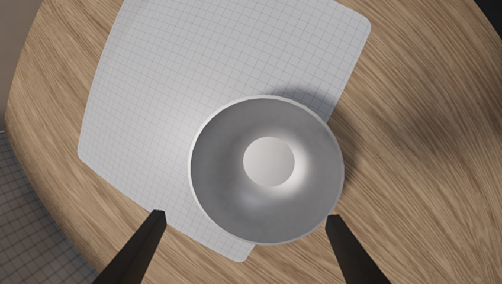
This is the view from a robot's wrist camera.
For the fingertips to be even with the bowl at <266, 170>, the arm must advance 15.9 centimeters.
Taken left-right from the claw, the bowl at <266, 170> is located 2.2 centimeters right.
The distance between the lens and the point at <248, 26> is 26.0 centimeters.
Relative to the jaws, the side-to-side position of the point at <132, 35> is 17.0 centimeters left.
In the plane perpendicular to the gripper's axis, the tool must move to align with the point at <248, 26> by 0.1 centimeters right and 13.7 centimeters up.
Relative to the end effector, the point at <439, 159> falls on the right.
For the jaws to point directly at the point at <132, 35>, the camera frame direction is up.
